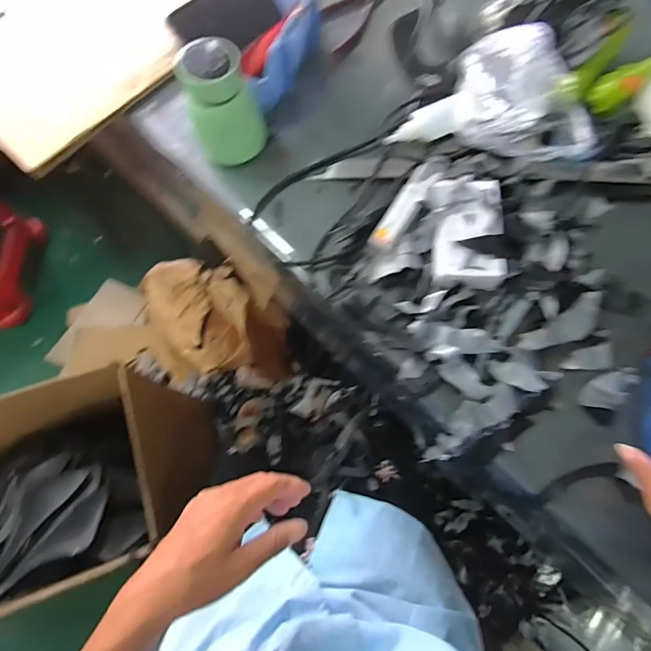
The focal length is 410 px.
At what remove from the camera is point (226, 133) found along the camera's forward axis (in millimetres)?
494

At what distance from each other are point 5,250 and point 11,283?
4.32 inches

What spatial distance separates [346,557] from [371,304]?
29.2 cm

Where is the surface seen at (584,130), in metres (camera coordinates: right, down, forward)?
(0.263, -0.198, 0.419)

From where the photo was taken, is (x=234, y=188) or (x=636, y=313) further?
(x=234, y=188)

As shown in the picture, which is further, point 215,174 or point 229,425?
point 229,425

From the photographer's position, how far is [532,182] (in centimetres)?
48.7

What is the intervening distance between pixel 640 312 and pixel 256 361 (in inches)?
36.43

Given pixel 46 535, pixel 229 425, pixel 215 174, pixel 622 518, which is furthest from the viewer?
pixel 229 425

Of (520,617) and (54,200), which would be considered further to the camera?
(54,200)

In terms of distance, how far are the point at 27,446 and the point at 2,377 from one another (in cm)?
79.4

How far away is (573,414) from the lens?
0.417m

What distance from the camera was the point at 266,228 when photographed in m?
0.501

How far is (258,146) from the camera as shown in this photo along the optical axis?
52.2cm

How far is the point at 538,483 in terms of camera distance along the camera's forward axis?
39.9 cm

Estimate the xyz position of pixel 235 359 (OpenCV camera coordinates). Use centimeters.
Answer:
(-25.8, 9.5, 117.6)

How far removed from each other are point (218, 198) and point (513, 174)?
1.255 feet

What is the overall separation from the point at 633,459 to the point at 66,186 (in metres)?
1.853

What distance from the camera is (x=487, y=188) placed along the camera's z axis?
0.459 metres

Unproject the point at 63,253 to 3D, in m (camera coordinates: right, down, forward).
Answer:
(-0.987, -0.272, 1.544)

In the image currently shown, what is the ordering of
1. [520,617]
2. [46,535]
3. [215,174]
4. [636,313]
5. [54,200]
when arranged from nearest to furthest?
1. [636,313]
2. [215,174]
3. [46,535]
4. [520,617]
5. [54,200]

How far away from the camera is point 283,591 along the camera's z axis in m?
0.474

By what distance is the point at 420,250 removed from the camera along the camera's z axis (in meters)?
0.471
